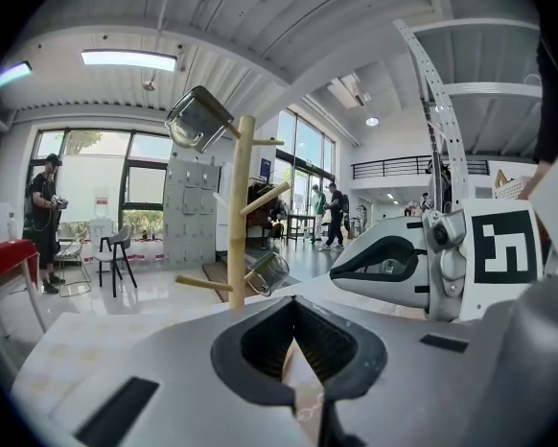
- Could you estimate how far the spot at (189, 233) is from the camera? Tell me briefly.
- Estimated at 2.30 metres.
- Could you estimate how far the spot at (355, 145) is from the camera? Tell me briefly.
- Estimated at 6.09 metres.
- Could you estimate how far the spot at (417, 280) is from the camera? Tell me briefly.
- Estimated at 0.09 metres.
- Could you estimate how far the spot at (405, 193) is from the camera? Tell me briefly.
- Estimated at 5.31 metres.
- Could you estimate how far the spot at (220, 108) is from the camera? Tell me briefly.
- Estimated at 0.13 metres.
